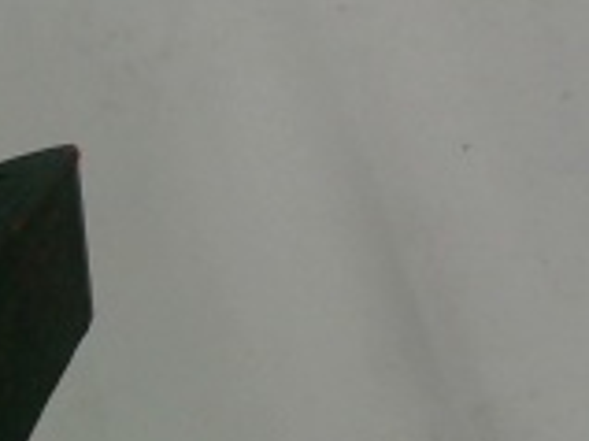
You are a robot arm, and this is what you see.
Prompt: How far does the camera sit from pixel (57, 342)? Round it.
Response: About 9 centimetres

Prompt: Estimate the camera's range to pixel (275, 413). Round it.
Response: About 25 centimetres

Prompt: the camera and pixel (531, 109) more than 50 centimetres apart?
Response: No

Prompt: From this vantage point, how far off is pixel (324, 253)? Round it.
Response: About 25 centimetres

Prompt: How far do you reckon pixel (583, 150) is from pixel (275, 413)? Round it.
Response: About 12 centimetres

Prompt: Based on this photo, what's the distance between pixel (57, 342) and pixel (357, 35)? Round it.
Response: About 18 centimetres

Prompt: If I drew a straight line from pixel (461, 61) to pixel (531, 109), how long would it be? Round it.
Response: About 3 centimetres

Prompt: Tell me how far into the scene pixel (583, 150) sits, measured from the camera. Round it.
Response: About 25 centimetres

